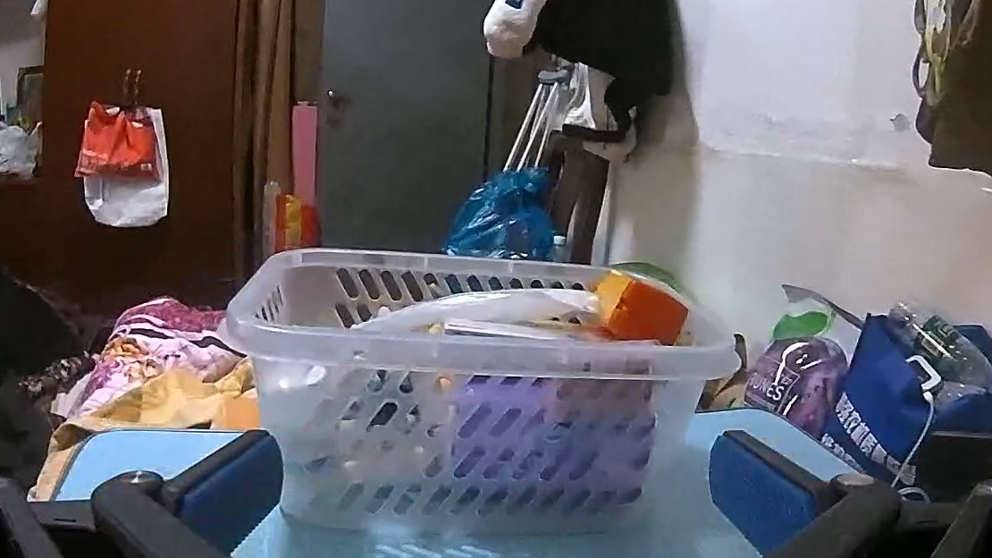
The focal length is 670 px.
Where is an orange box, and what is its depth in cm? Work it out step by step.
Pixel: (643, 312)
Edges: (597, 296), (681, 330)
Size in pixels = sqrt((681 - 597)**2 + (330 - 296)**2) = 91 px
Actual size ~ 6.0 cm
Distance from the camera = focal length * actual size / size in pixels = 670 * 6.0 / 91 = 44.2 cm
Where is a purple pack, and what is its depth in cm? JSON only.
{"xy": [538, 409], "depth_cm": 35.2}
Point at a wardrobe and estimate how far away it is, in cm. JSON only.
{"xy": [137, 7], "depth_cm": 204.7}
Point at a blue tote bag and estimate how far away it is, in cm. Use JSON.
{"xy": [905, 401], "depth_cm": 73.0}
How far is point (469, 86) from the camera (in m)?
2.86
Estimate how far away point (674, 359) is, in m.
0.34
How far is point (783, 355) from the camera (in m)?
1.07
